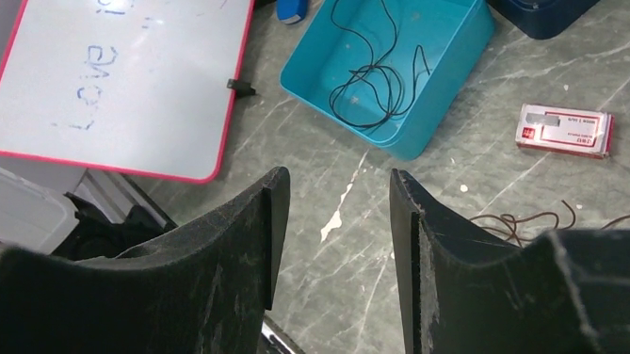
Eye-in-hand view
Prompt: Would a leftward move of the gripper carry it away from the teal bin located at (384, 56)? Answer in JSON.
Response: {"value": true}

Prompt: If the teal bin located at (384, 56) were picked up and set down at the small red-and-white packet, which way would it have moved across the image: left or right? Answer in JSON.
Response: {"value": "right"}

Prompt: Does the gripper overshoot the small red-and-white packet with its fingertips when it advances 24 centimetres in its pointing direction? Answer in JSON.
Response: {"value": true}

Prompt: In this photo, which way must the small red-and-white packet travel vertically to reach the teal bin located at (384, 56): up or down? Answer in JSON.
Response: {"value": "up"}

